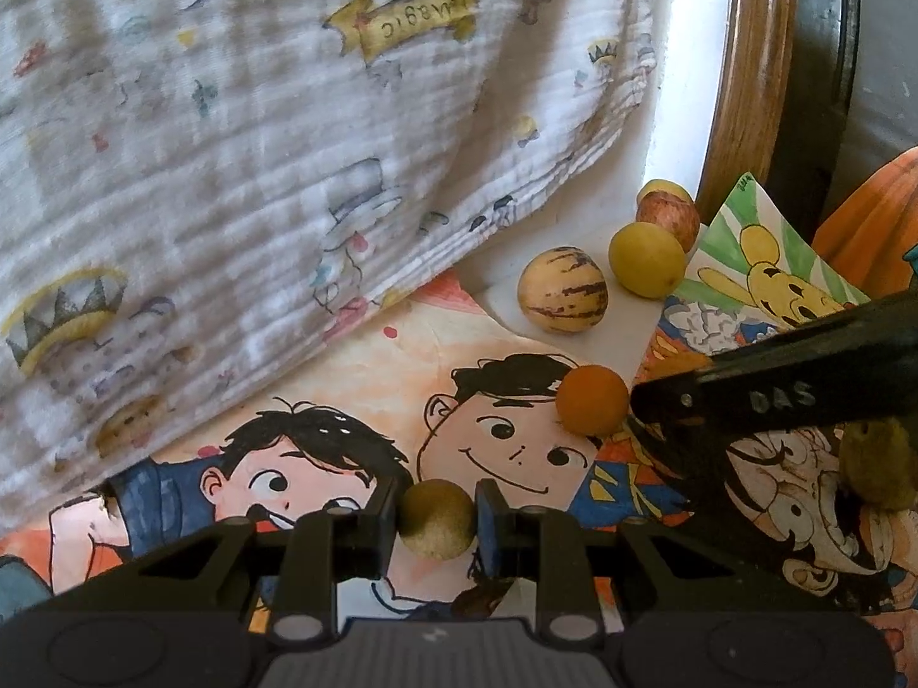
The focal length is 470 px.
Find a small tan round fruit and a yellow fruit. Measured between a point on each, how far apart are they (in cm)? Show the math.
Small tan round fruit: pixel (560, 291), depth ~ 25.1 cm
Yellow fruit: pixel (645, 253), depth ~ 30.3 cm
Offset across the image ~ 9.0 cm
Depth offset = 30.3 - 25.1 = 5.2 cm
Distance = sqrt(offset across the image**2 + depth offset**2) = sqrt(9.0**2 + 5.2**2) = 10.4 cm
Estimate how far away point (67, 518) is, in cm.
13.4
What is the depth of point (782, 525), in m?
0.167
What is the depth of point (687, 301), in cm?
31.4
